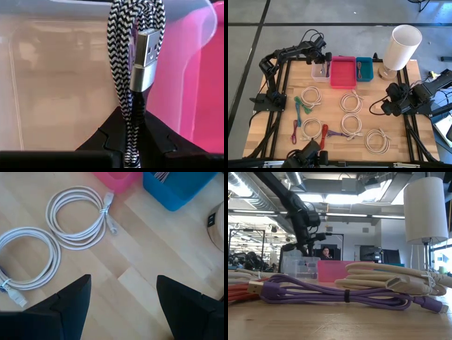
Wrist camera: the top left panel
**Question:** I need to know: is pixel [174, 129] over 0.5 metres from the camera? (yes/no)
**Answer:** no

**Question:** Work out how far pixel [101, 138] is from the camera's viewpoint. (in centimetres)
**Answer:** Approximately 6.7 centimetres.

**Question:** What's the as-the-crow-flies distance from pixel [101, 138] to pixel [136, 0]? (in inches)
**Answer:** Close to 2.2 inches.

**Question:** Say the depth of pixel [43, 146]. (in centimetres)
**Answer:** Somewhere near 16.9 centimetres.

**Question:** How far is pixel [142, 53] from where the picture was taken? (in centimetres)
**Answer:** 7.6 centimetres, roughly.

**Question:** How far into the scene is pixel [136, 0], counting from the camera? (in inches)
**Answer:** It's about 2.9 inches away.

